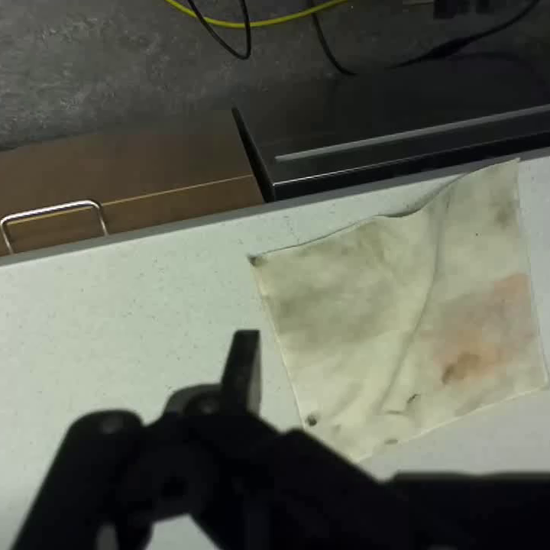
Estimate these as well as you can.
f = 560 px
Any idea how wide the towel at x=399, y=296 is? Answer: 27.4 cm.
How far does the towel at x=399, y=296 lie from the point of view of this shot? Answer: 58.1 cm.
